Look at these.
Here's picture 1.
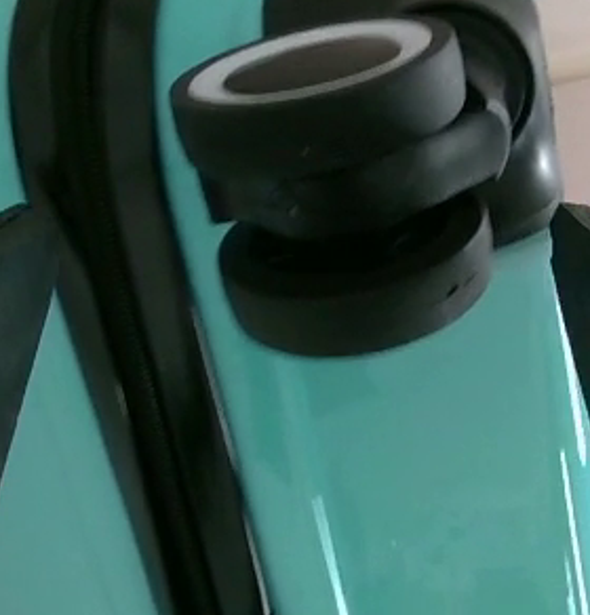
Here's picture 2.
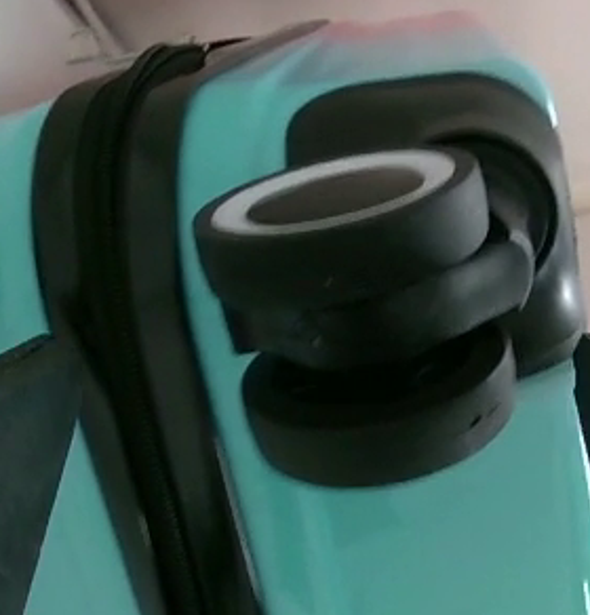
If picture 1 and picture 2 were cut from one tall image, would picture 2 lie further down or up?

up

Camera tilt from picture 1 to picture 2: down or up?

up

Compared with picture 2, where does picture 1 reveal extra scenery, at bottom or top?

bottom

